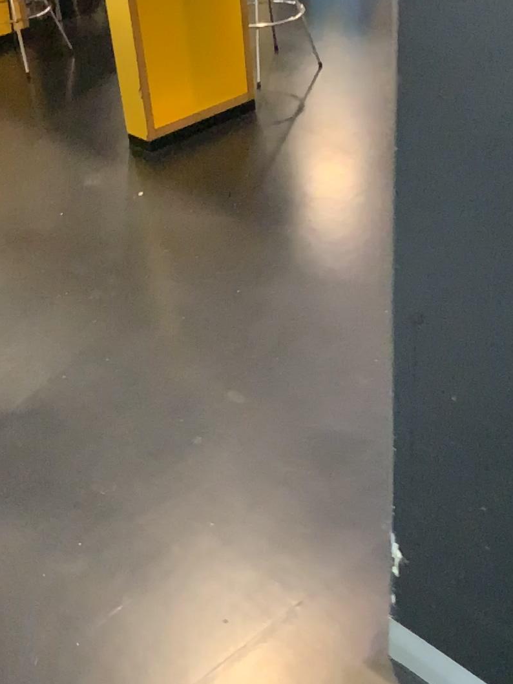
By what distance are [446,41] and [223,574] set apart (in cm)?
105

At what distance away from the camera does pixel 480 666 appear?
1.43m

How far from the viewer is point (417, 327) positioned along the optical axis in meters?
1.23

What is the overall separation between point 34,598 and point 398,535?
2.25 feet

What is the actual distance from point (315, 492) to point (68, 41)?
9.98 feet

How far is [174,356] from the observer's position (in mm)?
2353

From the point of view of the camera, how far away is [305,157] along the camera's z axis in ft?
10.5

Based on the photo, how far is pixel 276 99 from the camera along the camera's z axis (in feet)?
11.9

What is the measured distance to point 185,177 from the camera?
316cm

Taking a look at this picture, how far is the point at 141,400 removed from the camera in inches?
87.5

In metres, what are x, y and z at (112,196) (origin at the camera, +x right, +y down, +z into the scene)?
(-0.43, -0.43, 3.09)

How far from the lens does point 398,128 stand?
3.66 ft

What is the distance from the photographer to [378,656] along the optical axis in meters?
1.59

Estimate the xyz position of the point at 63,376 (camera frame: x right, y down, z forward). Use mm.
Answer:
(-436, 77, 2326)

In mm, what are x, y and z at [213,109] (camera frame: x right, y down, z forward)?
(-144, -785, 3552)

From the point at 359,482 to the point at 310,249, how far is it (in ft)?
3.06
